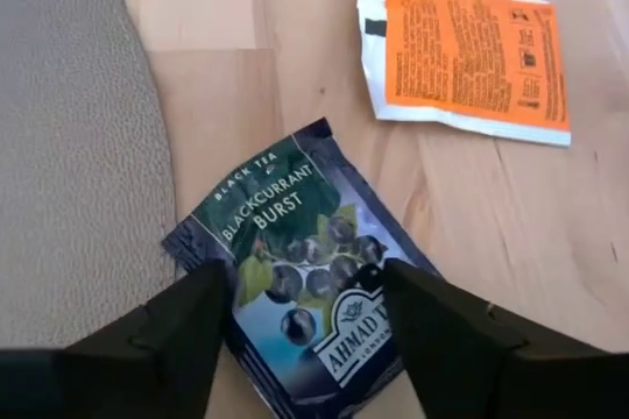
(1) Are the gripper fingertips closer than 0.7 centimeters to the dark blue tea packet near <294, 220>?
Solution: nope
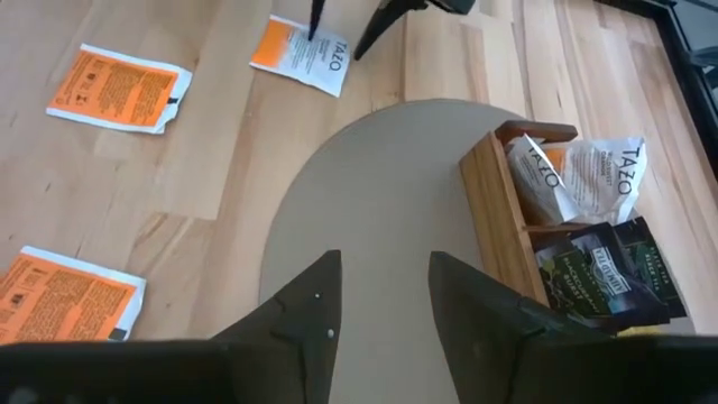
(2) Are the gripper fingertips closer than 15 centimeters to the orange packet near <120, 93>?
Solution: nope
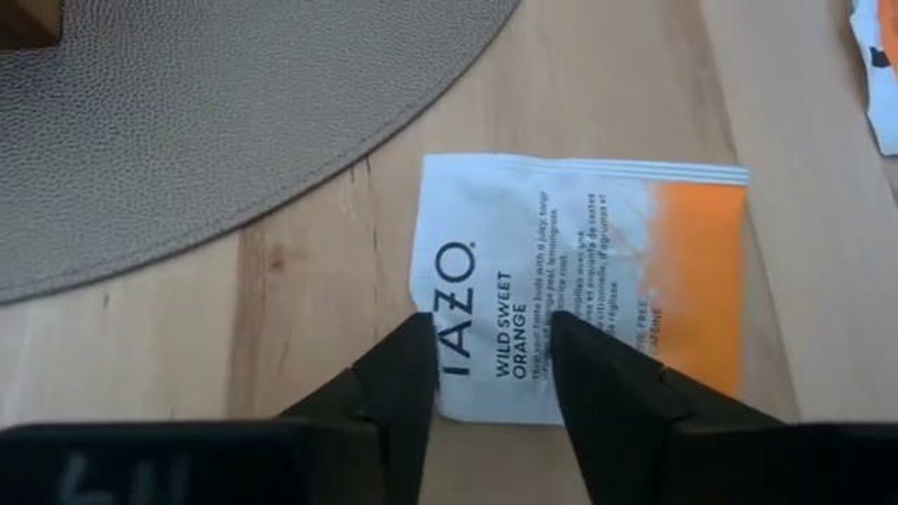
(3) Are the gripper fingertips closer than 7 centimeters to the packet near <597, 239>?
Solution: yep
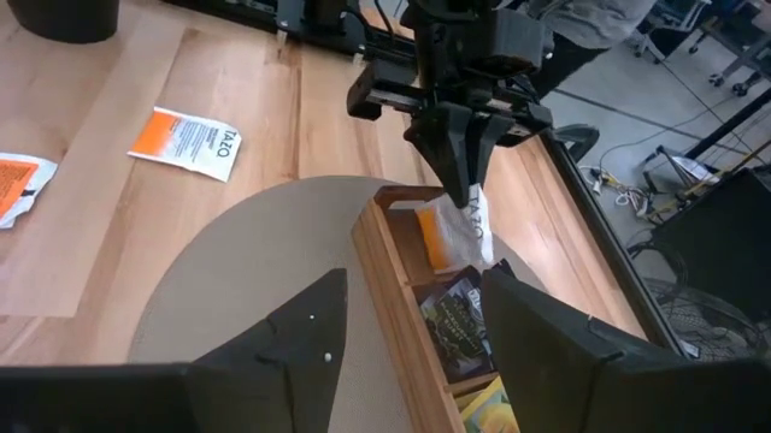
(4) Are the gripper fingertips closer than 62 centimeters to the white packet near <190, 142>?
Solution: yep
